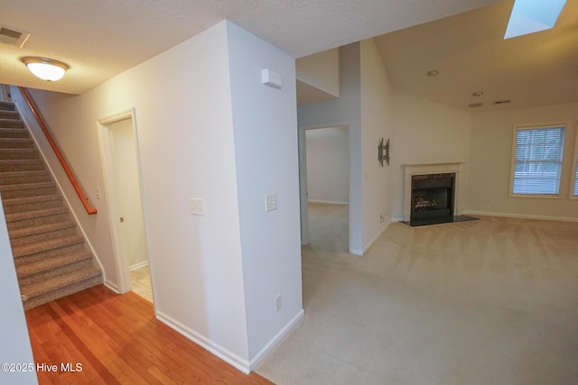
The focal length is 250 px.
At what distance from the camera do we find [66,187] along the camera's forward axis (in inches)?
132

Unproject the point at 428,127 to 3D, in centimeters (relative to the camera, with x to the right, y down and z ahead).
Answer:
(304, -142, 549)

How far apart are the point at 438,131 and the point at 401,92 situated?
120 cm

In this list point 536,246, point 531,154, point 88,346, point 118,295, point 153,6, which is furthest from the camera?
point 531,154

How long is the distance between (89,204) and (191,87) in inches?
90.9

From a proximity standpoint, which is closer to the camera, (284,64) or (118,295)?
(284,64)

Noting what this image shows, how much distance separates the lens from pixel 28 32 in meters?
1.50

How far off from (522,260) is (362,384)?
324 centimetres

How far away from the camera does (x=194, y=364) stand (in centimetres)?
183

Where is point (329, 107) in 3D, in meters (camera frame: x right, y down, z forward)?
(0.60, -1.27, 3.77)

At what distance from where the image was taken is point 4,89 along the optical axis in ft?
15.4

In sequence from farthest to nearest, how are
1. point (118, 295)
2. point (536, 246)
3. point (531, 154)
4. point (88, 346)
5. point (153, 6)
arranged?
point (531, 154) > point (536, 246) > point (118, 295) > point (88, 346) > point (153, 6)

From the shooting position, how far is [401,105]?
5.45 meters

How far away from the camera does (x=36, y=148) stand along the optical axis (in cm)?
381

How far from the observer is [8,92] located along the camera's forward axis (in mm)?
4602

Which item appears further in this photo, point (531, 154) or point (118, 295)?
point (531, 154)

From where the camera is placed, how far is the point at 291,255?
2.16 metres

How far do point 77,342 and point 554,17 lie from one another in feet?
20.2

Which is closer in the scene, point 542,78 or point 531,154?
point 542,78

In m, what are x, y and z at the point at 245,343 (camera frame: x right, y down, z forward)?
(-0.30, 1.05, 1.75)

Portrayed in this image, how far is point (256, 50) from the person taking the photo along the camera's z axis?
5.52ft

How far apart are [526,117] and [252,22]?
6454 millimetres

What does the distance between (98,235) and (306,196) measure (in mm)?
2925
